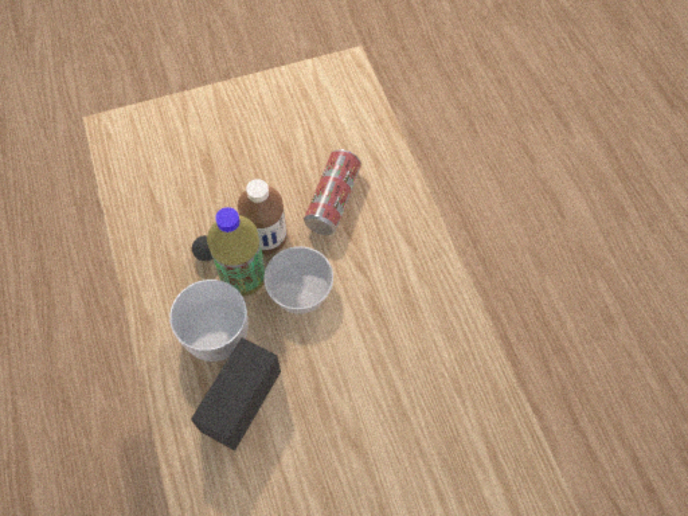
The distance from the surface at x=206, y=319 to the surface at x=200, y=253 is 99 millimeters.
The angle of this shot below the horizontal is 63 degrees.
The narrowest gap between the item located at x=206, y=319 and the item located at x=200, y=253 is 57 millimeters.
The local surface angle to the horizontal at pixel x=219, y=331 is 0 degrees.
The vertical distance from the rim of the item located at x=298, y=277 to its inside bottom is 33 millimeters.
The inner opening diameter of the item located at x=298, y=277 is 96 millimeters.
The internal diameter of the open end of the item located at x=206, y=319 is 101 millimeters.
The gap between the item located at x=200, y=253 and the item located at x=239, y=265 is 13 millimeters.
